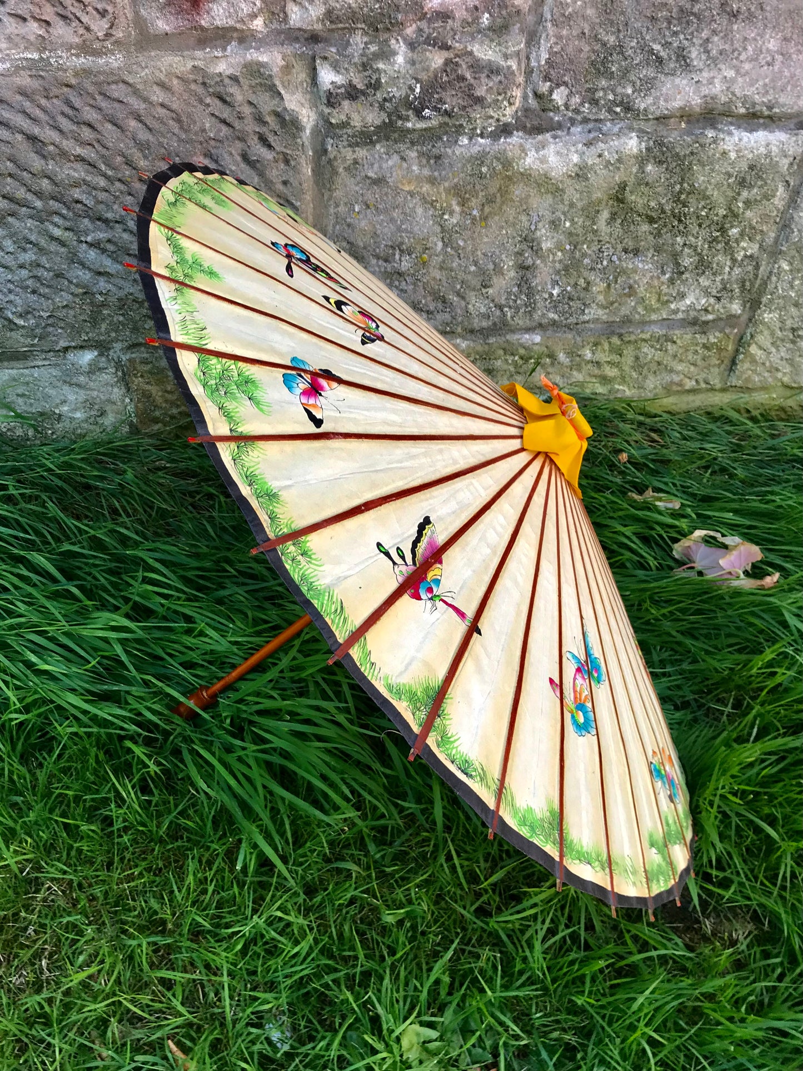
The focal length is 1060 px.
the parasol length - 29 inches.
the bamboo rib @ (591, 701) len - 15 inches.
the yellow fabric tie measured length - 5 inches.
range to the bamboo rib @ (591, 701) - 35 inches.
